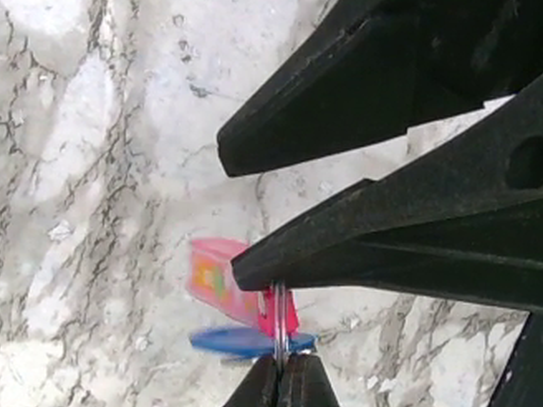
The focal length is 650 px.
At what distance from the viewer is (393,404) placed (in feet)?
1.227

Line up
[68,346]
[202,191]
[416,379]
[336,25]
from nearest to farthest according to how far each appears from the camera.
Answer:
[336,25], [68,346], [202,191], [416,379]

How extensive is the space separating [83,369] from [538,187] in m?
0.275

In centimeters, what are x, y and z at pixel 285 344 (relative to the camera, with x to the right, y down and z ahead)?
(0.3, 3.4, 15.4)

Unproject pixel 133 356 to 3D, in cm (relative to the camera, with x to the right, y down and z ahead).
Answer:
(-7.1, 7.8, 33.0)

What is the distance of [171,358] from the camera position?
0.336 m

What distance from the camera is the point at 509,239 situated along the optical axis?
0.132 metres

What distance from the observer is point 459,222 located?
5.27 inches

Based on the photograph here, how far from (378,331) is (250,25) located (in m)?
0.183

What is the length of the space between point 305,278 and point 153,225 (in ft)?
0.644

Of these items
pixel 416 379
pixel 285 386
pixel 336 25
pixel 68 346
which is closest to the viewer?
pixel 285 386

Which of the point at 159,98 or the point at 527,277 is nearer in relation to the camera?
the point at 527,277

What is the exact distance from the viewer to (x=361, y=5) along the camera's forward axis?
5.32 inches

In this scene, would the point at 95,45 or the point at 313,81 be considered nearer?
the point at 313,81

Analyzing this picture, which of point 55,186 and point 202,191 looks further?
point 202,191

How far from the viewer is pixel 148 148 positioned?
0.337 metres

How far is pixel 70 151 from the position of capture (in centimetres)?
32.6

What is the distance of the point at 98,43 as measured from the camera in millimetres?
332

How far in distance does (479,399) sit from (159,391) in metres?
0.201

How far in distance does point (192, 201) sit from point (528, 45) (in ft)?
0.722

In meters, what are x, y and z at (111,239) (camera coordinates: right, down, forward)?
(-0.079, 0.018, 0.330)

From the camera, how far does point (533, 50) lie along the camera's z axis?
151mm

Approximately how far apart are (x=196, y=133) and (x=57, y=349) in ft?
0.423
